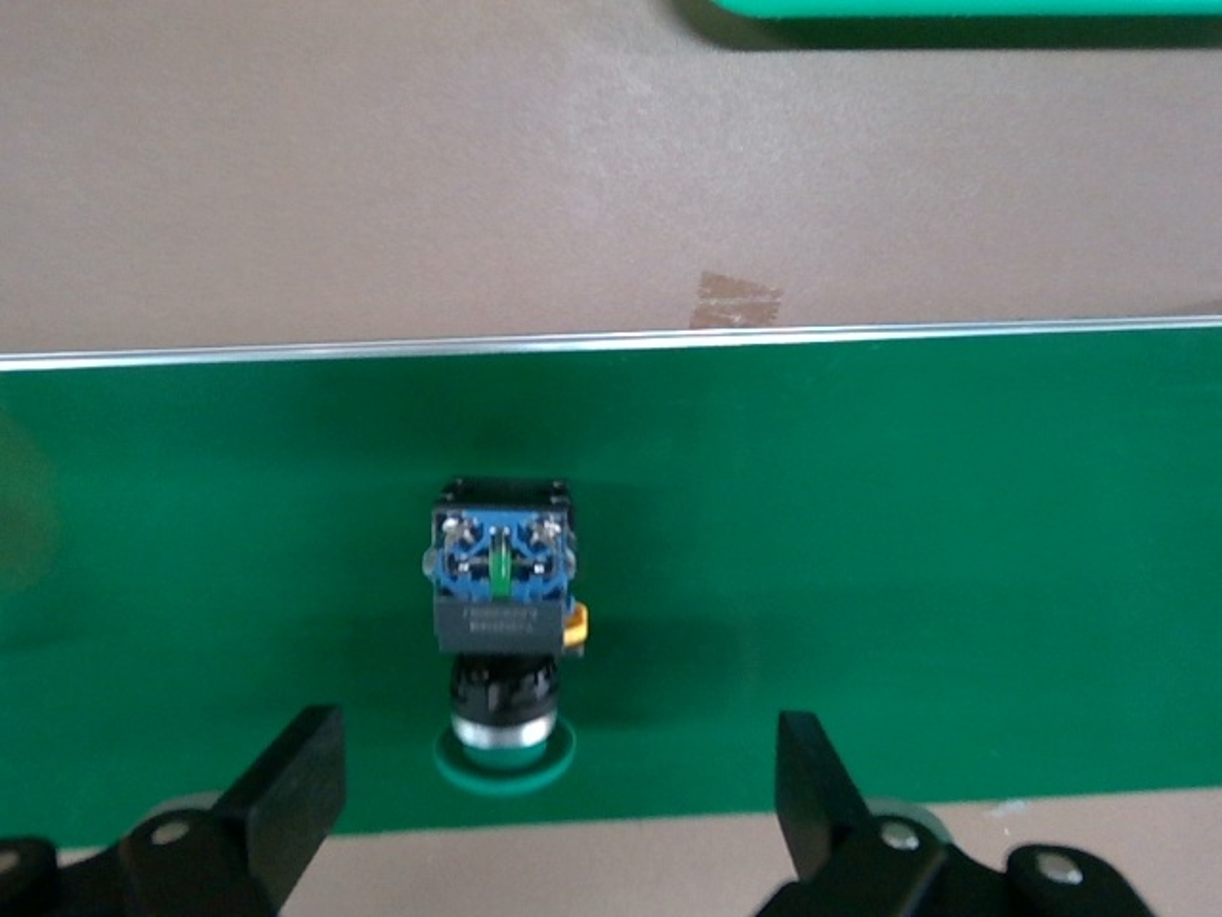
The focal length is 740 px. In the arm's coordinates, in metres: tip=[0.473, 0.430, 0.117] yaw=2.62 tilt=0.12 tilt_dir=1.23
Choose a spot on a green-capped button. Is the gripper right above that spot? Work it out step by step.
Green-capped button: pixel (501, 610)
Where the gripper would land: (570, 671)
Gap right in the image ≈ -0.016 m
Gap up in the image ≈ 0.021 m
Image right, in the arm's axes = (cos(yaw), sin(yaw)) = (cos(2.62), sin(2.62)) = (-0.867, 0.498)
Image up, in the arm's axes = (-sin(yaw), cos(yaw)) = (-0.498, -0.867)
Move = gap right · image right + gap up · image up = -0.016 · (-0.867, 0.498) + 0.021 · (-0.498, -0.867) = (0.003, -0.026) m
Target = tip + move = (0.473, 0.430) + (0.003, -0.026) = (0.476, 0.404) m
Distance to move = √(0.003² + (-0.026)²) = 0.026 m
Lined up (within 0.02 m)? 0.026 ≥ 0.02, so no
